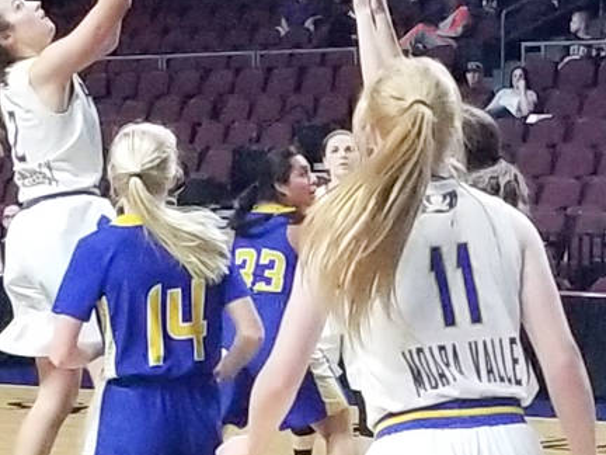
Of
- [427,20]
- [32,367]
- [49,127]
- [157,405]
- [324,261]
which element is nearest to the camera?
[324,261]

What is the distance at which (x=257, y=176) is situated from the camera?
7.95 metres

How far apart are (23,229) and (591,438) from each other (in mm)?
3127

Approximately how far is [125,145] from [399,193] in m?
1.69

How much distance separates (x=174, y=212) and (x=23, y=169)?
4.72 ft

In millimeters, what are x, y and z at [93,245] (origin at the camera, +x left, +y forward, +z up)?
(479, 5239, -40)

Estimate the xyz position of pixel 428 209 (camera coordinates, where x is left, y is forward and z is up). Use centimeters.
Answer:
(-21, 379, 3)

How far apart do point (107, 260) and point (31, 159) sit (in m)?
1.41

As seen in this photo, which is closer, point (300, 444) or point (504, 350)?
point (504, 350)

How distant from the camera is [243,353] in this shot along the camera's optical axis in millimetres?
5589

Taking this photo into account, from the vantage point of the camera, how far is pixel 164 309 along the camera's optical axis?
5.27 metres

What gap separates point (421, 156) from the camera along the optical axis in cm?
372

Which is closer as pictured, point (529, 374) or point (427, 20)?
point (529, 374)

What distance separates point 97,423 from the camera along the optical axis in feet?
17.5

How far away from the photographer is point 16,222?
6.64 meters

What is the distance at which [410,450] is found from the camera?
3.69 m

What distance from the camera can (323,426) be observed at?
8.22 metres

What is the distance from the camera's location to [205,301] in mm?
5327

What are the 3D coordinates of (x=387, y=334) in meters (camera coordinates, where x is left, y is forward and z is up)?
(-0.14, 3.77, -0.18)

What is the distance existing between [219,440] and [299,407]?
2.89 metres

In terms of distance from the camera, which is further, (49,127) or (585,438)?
(49,127)

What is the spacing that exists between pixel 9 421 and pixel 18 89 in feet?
19.1

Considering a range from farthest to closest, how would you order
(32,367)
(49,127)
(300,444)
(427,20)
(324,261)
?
(427,20) > (32,367) > (300,444) > (49,127) > (324,261)
